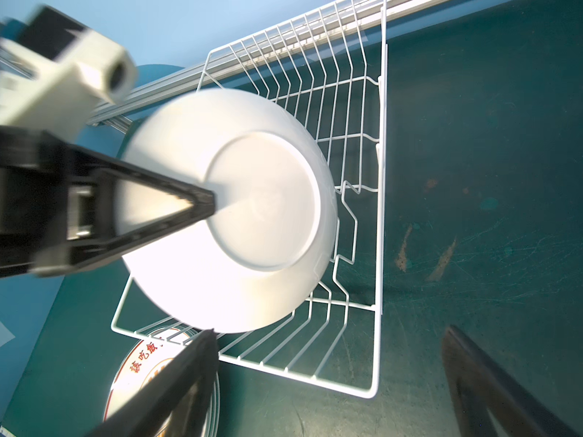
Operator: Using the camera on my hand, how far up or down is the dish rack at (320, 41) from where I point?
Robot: 12.6 centimeters up
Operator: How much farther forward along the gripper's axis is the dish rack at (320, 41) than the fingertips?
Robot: 42.4 centimeters
